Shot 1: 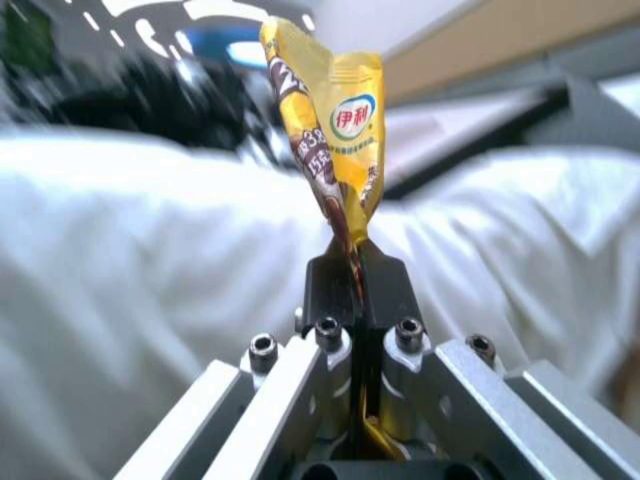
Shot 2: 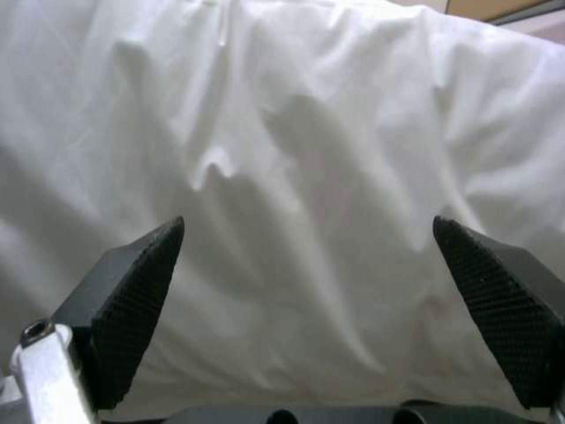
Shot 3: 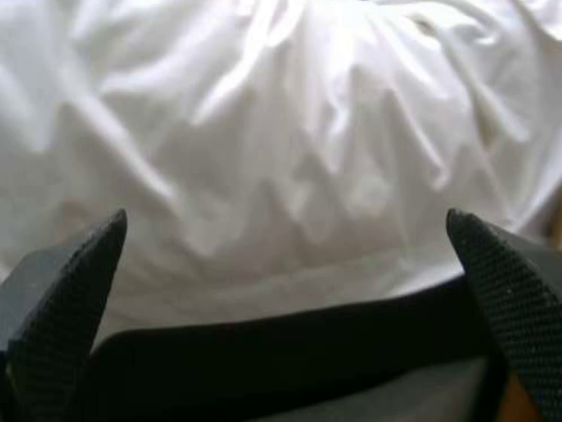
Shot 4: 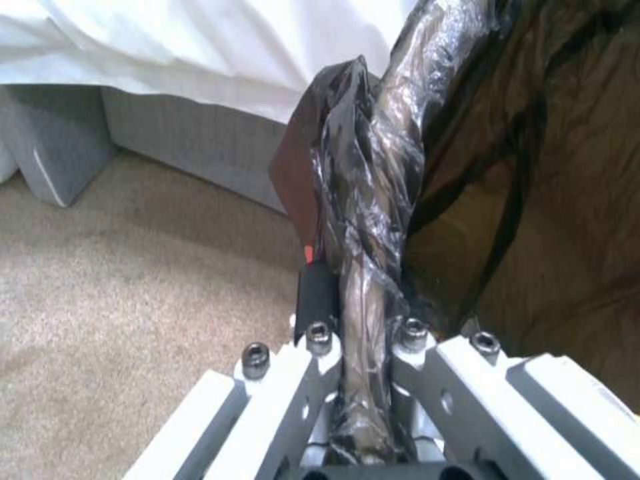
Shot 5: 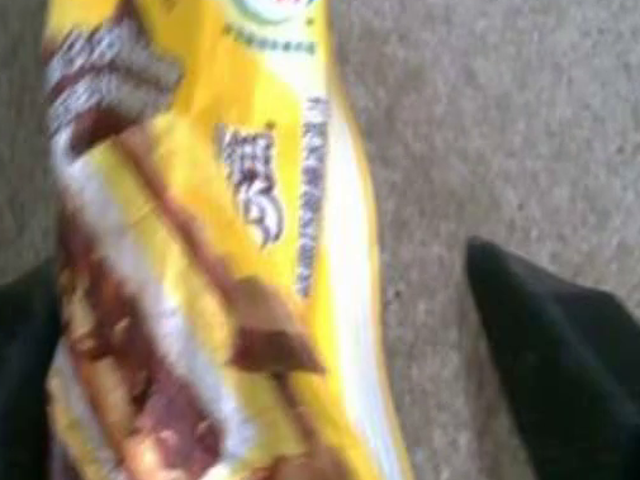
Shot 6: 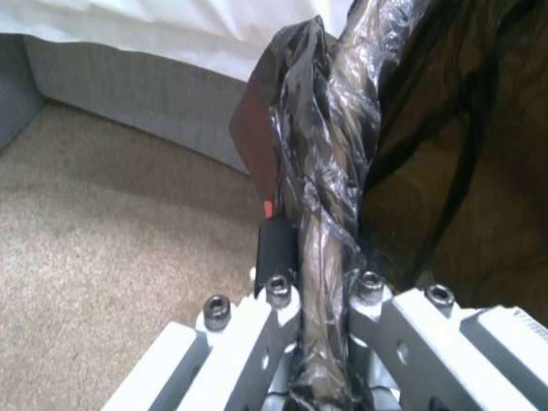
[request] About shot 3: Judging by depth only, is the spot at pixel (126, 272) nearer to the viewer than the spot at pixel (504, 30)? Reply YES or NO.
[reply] YES.
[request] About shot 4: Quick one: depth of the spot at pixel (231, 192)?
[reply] About 658 mm from the camera.
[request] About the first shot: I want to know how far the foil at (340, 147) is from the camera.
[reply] I'd say 133 mm.
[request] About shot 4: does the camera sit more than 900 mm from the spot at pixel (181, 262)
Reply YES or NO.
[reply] NO.
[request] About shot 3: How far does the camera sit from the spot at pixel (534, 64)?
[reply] 355 mm from the camera.
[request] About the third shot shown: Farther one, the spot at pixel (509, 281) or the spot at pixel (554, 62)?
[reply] The farther one is the spot at pixel (554, 62).
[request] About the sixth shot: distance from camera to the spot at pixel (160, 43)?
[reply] Close to 380 mm.
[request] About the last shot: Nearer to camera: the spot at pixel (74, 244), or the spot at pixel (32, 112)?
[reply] The spot at pixel (74, 244) is nearer the lens.
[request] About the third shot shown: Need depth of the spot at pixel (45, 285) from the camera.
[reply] 79 mm from the camera.
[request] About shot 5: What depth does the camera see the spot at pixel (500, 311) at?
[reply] 115 mm or so.
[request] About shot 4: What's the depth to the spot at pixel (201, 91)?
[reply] Somewhere near 406 mm.
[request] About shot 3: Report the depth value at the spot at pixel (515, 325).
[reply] 96 mm.
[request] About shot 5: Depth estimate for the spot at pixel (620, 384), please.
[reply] It's about 90 mm away.
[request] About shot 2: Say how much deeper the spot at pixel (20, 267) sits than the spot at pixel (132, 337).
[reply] It's 101 mm deeper.
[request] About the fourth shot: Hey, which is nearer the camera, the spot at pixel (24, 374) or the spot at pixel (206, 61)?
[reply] It's the spot at pixel (206, 61).
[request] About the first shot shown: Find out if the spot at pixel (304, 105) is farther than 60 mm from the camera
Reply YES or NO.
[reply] YES.
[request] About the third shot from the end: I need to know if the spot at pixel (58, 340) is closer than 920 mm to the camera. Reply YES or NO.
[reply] YES.
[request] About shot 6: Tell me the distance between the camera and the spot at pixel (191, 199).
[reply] The depth is 589 mm.
